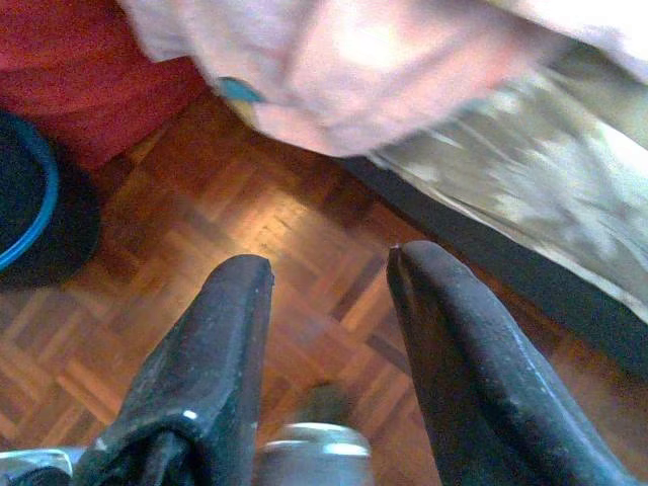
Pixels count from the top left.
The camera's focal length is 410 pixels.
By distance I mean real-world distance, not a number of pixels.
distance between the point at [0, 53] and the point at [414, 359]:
56.6 cm
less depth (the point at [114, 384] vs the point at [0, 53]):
the point at [0, 53]
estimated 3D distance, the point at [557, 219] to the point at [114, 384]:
69.4 cm
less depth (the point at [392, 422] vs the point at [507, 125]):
the point at [507, 125]
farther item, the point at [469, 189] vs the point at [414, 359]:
the point at [469, 189]
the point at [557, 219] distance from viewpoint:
35.0 cm
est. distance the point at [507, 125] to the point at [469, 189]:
10.4 cm
